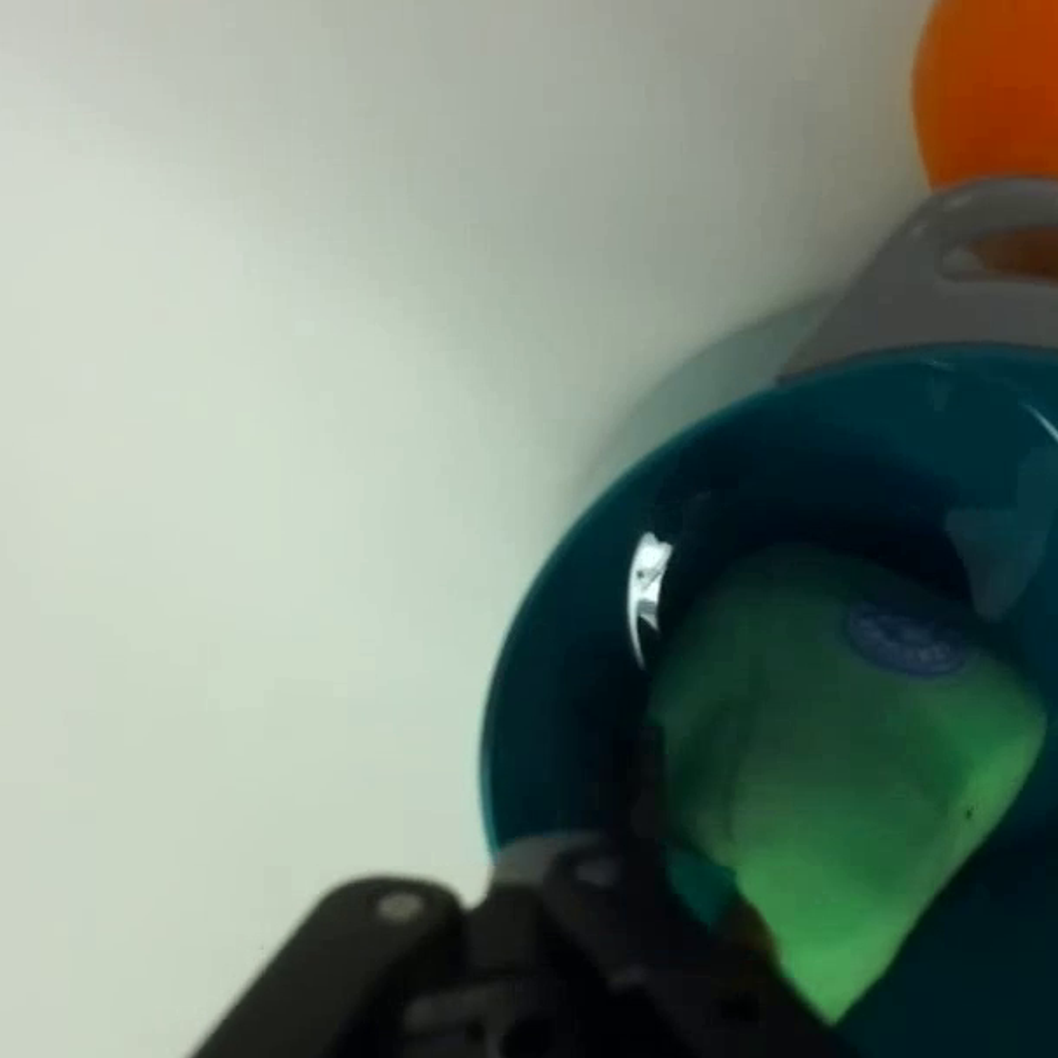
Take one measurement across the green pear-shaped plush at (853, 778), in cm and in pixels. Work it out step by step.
Actual size ≈ 5.8 cm
Edges: (677, 629), (961, 869)
Apparent size = √((961 − 677)² + (869 − 629)²) = 372 px
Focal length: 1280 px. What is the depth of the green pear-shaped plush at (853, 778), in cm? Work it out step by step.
Distance = focal length × actual size ÷ apparent size = 1280 × 5.8 ÷ 372 = 20.0 cm
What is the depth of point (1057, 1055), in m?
0.192
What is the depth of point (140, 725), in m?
0.262
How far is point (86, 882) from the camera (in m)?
0.276
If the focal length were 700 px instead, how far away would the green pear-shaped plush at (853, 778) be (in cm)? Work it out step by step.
Distance = focal length × actual size ÷ apparent size = 700 × 5.8 ÷ 372 = 10.9 cm
